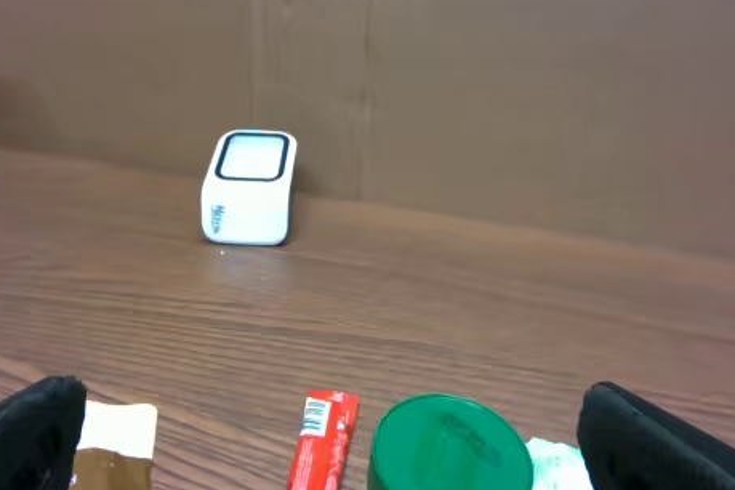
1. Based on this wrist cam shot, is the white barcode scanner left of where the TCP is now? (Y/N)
Y
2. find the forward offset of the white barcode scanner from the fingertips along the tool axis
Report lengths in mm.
About 422 mm
